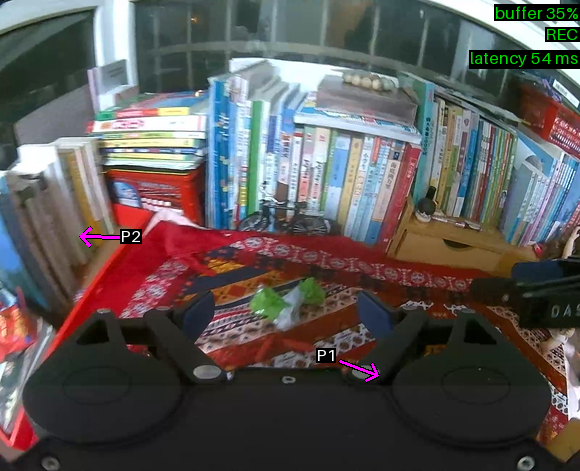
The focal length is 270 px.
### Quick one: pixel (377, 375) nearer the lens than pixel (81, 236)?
Yes.

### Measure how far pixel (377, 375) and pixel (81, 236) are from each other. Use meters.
About 0.543 m.

